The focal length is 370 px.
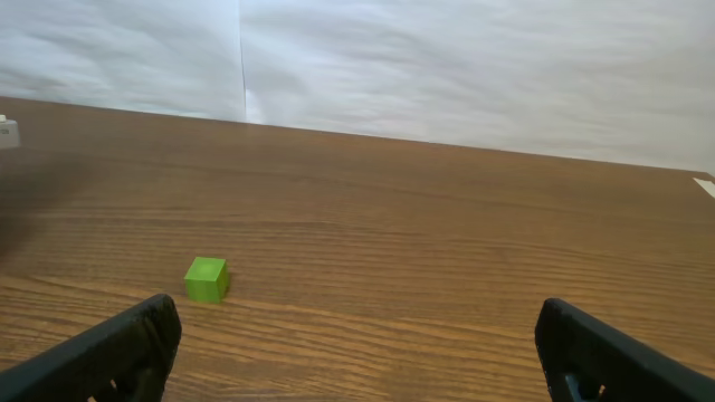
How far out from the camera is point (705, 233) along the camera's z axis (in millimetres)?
467

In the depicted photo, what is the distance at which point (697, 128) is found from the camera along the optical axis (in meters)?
0.583

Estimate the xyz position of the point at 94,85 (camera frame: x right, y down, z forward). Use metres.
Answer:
(-0.449, -0.205, 0.623)

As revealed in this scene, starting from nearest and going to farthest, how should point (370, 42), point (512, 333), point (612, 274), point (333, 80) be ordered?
point (512, 333)
point (612, 274)
point (370, 42)
point (333, 80)

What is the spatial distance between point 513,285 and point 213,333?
0.276m

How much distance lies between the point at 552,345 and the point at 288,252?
30.3cm

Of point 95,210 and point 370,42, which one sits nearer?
point 95,210

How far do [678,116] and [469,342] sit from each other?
0.562 m

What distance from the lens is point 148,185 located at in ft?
1.470

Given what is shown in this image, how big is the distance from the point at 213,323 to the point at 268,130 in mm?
397

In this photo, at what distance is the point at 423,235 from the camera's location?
413 mm

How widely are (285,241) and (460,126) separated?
37.9 centimetres

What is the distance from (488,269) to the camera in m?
0.374

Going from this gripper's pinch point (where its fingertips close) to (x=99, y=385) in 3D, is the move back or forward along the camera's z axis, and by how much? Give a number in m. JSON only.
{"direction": "back", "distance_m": 0.030}

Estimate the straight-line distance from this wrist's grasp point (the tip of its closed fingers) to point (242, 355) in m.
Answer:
0.206

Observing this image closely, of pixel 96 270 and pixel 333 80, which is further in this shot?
pixel 333 80

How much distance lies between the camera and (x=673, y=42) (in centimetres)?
51.5

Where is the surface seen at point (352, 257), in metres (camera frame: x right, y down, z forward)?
(-0.003, 0.053, 0.372)

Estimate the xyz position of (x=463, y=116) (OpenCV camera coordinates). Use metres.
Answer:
(0.177, -0.145, 0.603)

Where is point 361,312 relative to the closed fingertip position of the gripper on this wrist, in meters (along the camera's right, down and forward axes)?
(0.004, 0.061, 0.214)

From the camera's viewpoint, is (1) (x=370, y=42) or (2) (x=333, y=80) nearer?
(1) (x=370, y=42)

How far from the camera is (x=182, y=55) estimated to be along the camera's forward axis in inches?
22.92

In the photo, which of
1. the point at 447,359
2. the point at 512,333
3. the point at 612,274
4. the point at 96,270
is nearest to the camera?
the point at 447,359

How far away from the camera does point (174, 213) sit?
16.00 inches

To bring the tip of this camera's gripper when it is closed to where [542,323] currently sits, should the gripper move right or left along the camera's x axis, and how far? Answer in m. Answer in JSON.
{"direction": "right", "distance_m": 0.049}

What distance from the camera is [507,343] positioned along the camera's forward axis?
0.298 metres

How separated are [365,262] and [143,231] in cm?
23.2
